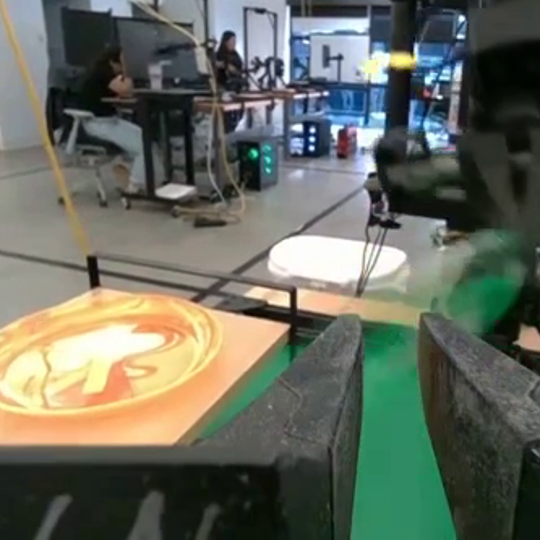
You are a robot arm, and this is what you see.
[request] sideways offset the orange plate near column 88, row 359 vs gripper
Give it in cm.
[reply] 18.2 cm left
[request] Up or down relative to the camera picture to get the arm pointing at the orange plate near column 88, row 359?
[reply] down
[request] How far is it, along the gripper's heading, from the fingertips to the orange plate near column 88, row 359 in cm?
[reply] 20.9 cm
